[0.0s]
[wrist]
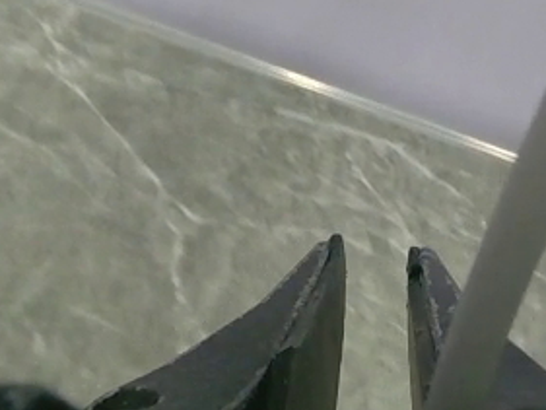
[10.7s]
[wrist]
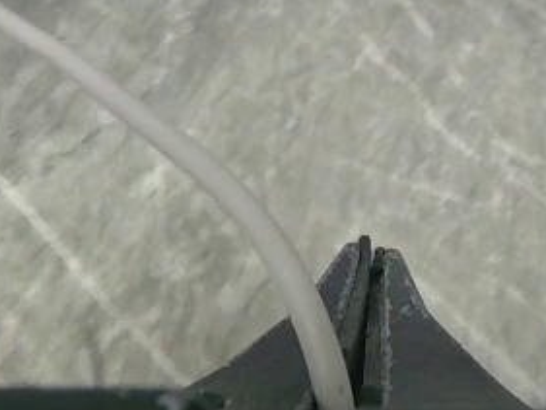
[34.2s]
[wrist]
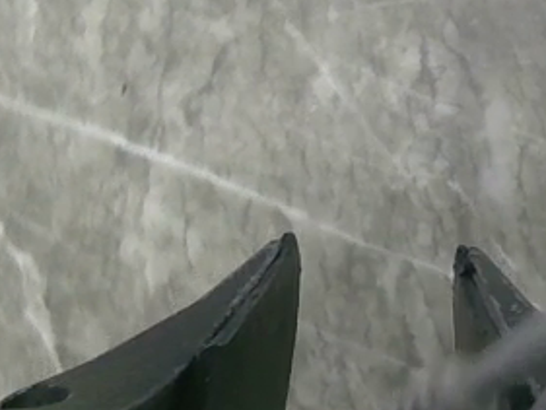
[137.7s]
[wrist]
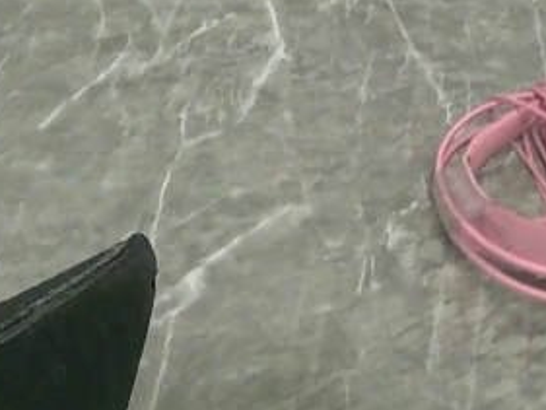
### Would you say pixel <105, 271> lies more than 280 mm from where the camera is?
Nope

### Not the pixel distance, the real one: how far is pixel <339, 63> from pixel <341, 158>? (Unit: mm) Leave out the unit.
87

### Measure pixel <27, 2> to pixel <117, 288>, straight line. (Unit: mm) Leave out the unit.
434

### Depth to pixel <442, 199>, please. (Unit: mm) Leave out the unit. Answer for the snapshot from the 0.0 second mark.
541

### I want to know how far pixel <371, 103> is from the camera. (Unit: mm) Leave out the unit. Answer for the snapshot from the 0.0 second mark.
626

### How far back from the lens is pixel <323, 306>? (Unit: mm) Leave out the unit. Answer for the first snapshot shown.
112

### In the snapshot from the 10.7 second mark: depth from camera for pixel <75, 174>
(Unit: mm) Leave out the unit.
454

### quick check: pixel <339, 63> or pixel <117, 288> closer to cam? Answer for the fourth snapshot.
pixel <117, 288>

